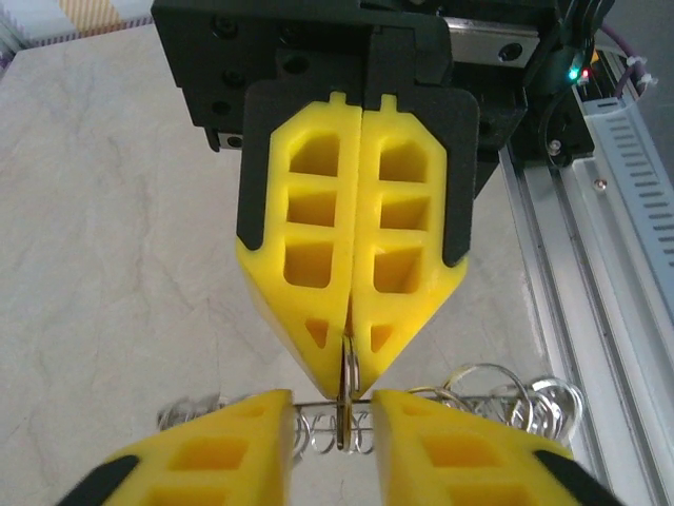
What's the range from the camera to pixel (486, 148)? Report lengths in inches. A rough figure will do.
I'd estimate 5 in.
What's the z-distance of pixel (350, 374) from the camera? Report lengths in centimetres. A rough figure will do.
Close to 9 cm.
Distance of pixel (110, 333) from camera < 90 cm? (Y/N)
Y
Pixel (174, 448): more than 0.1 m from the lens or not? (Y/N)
N
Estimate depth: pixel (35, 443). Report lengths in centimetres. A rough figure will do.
35 cm.
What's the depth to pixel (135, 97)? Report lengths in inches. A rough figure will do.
Looks like 22 in.
